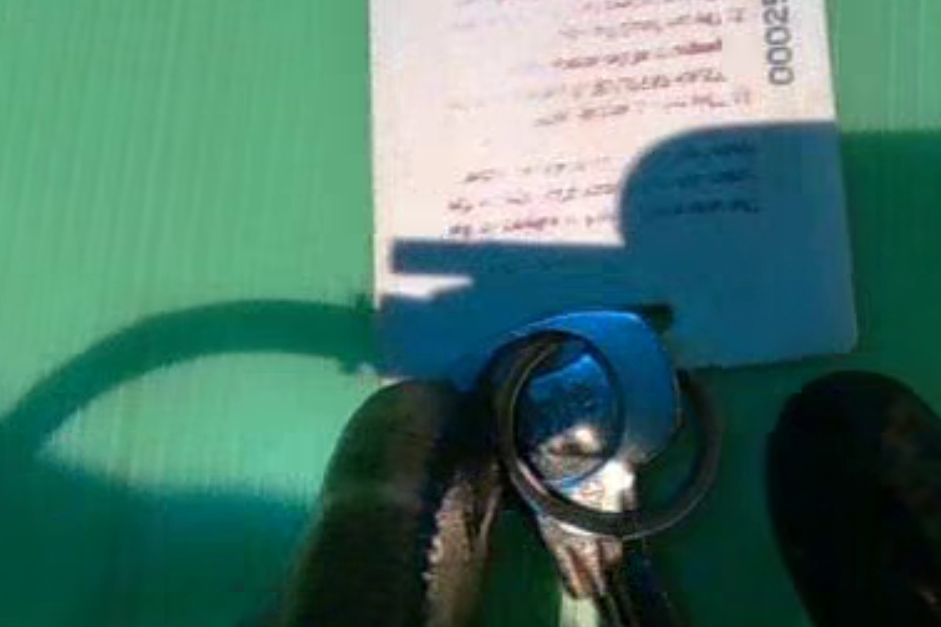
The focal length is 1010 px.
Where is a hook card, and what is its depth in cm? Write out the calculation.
Pixel: (598, 70)
Edge pixels: (373, 85), (831, 76)
Size in pixels = √((831 - 373)² + (85 - 76)²) = 458 px
Physical size ≈ 5.2 cm
Depth = focal length · physical size / size in pixels = 1010 · 5.2 / 458 = 11.5 cm
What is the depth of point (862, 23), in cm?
11.2
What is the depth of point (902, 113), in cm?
11.1
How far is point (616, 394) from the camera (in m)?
0.111
